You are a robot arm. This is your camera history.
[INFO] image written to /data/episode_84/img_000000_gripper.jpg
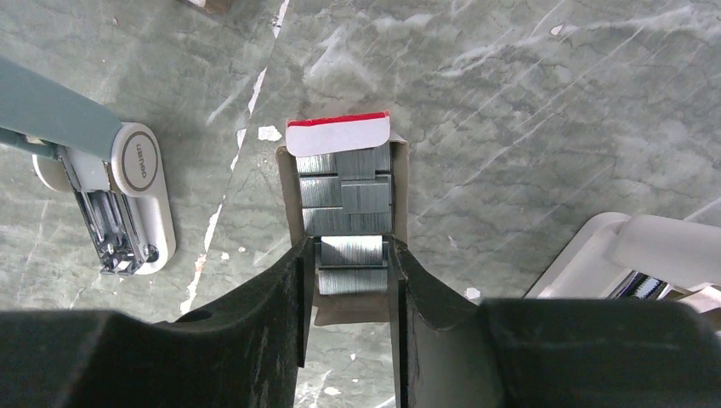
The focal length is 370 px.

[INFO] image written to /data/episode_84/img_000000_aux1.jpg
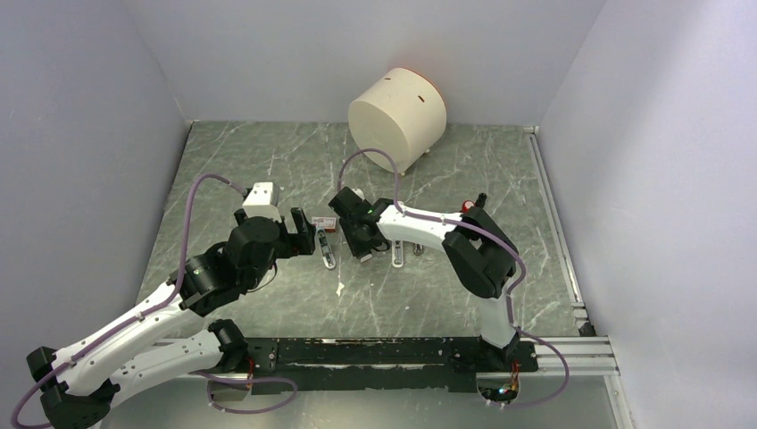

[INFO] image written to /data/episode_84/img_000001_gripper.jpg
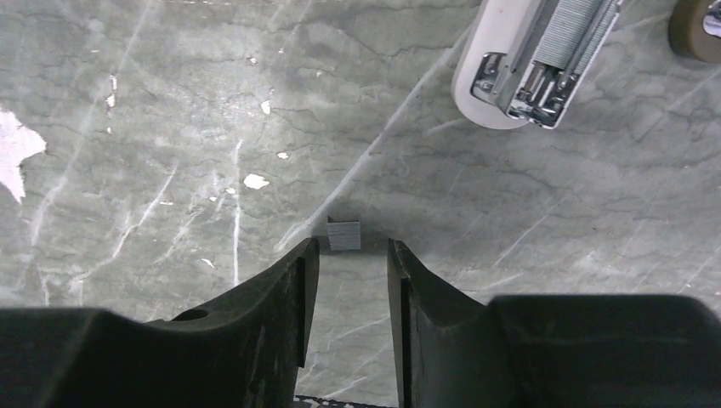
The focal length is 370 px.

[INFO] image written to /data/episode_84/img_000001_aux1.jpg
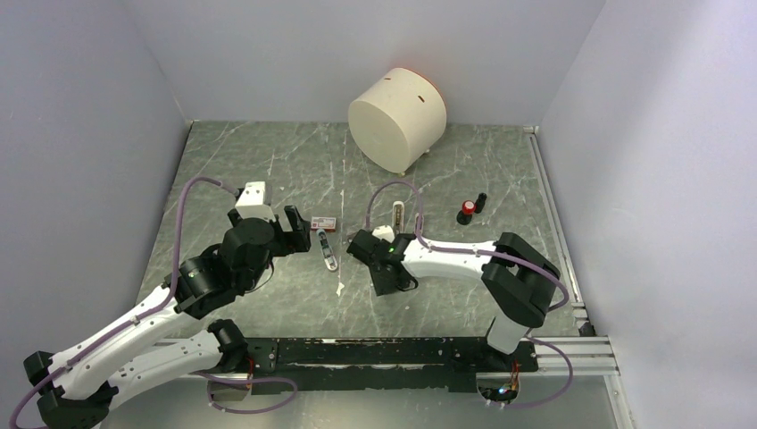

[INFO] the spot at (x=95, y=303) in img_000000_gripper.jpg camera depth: 17 cm
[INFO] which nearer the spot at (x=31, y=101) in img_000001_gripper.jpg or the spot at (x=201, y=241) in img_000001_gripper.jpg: The spot at (x=31, y=101) in img_000001_gripper.jpg
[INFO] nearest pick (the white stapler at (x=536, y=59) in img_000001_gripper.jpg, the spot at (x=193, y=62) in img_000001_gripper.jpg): The white stapler at (x=536, y=59) in img_000001_gripper.jpg
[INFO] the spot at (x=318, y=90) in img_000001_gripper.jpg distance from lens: 12 cm
